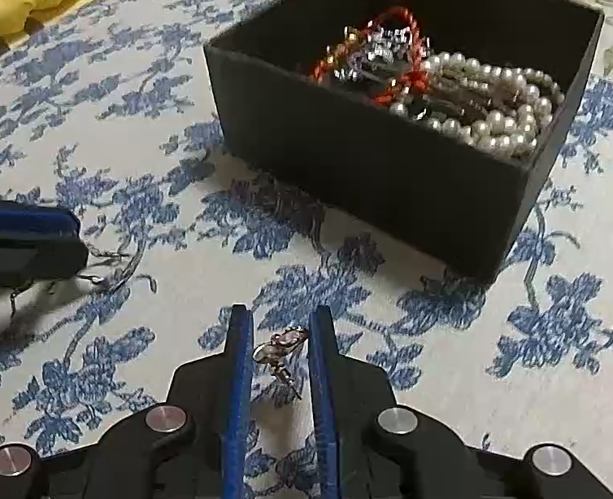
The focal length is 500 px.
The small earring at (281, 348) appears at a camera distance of 16cm.
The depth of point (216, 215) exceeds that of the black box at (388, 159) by 4cm.
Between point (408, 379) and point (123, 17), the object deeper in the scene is point (123, 17).
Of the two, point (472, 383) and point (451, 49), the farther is point (451, 49).
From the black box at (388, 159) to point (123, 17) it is 29cm.
